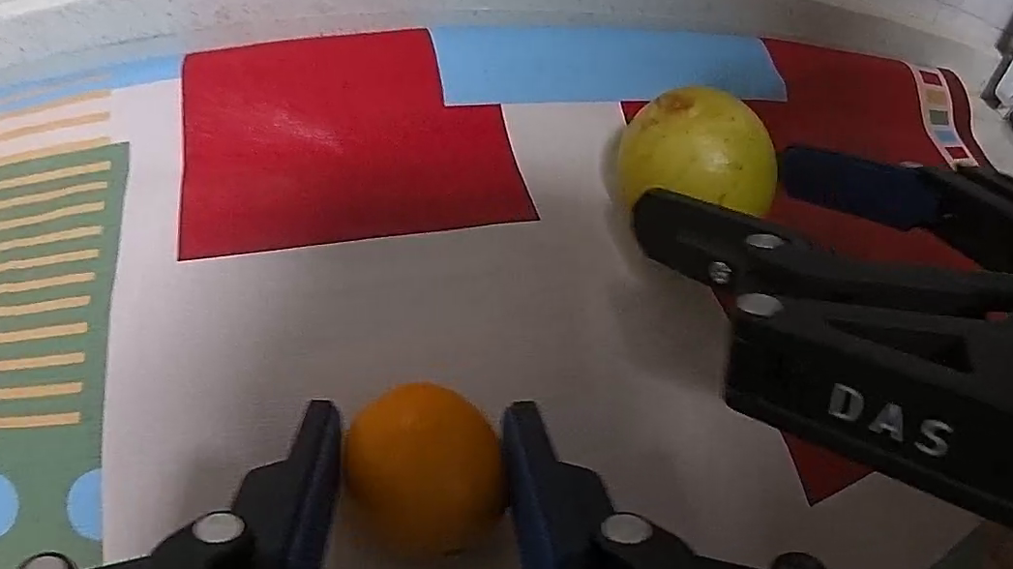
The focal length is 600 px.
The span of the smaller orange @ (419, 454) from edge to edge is 2.9 centimeters.
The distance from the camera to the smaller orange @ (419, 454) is 10.2 centimeters.
